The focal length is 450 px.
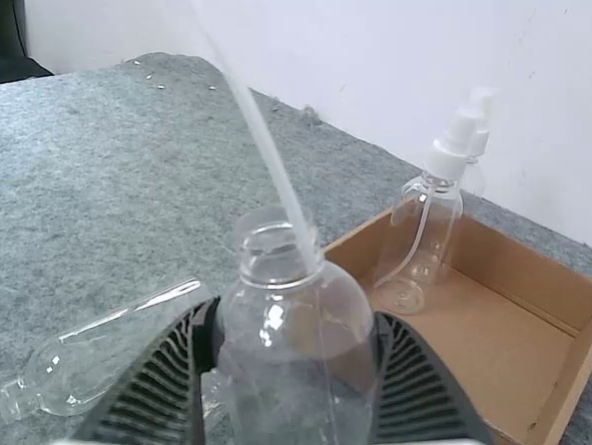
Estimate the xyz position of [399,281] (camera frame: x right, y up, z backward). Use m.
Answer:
(0.078, -0.044, -0.337)

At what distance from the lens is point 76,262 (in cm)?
33.3

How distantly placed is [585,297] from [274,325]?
0.278 metres

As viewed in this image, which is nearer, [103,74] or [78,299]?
[78,299]

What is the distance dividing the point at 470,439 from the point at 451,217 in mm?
215

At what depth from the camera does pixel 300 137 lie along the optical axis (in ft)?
1.761

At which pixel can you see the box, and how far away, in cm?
[541,276], 31.7 cm

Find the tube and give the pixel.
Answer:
(278,172)

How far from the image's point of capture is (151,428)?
0.276 ft

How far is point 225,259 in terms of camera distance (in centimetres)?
35.0

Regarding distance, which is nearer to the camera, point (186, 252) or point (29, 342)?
point (29, 342)

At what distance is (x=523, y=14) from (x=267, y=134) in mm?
270

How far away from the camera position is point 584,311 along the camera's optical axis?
0.303 meters

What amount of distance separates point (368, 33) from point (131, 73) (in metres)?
0.340

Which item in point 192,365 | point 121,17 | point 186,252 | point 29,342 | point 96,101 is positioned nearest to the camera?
point 192,365

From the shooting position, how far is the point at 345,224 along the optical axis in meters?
0.404

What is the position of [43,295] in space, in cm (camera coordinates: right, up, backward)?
(-16.7, -4.8, -30.6)

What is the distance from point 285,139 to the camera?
20.78 inches

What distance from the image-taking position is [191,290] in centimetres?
32.1
